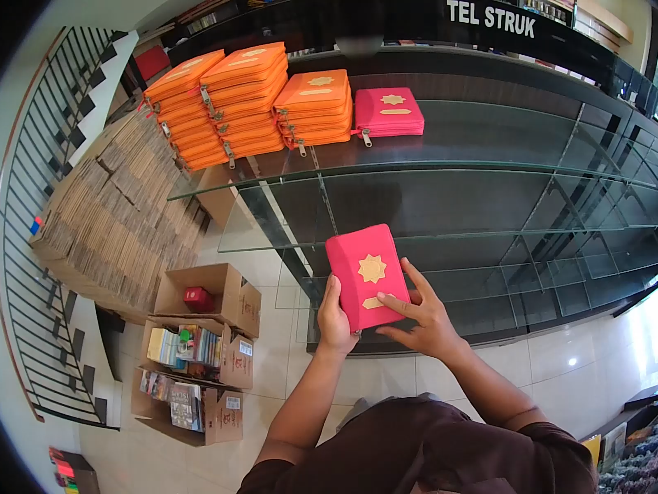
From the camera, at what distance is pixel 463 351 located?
33.5 centimetres

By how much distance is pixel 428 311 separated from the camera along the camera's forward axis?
1.113 ft

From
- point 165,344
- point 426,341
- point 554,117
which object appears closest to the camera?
point 426,341

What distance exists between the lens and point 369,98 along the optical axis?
0.399m

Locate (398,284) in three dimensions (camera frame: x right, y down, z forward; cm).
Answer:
(10.5, 5.7, 37.4)

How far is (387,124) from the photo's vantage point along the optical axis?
0.344 meters

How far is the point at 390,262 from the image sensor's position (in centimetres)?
38.0

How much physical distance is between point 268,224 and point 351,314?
527 mm

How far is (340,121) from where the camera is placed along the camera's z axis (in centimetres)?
34.6

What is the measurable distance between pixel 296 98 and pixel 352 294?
0.310 metres

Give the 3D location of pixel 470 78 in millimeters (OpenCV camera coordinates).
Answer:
(280, -348, 373)

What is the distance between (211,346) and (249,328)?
0.303 metres

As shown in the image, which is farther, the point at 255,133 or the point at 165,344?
the point at 165,344

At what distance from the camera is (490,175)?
602 millimetres

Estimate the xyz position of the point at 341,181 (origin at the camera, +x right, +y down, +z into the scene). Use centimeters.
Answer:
(3.3, -18.0, 68.6)

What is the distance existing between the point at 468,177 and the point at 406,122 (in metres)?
0.405

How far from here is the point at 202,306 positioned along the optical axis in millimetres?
1760

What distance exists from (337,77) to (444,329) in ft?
1.443

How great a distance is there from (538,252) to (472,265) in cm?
35.6

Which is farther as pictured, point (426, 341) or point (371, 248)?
point (371, 248)

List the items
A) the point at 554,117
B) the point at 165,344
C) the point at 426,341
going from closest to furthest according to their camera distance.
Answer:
the point at 426,341
the point at 554,117
the point at 165,344

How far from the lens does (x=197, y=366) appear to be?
57.68 inches

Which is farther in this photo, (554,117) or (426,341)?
(554,117)
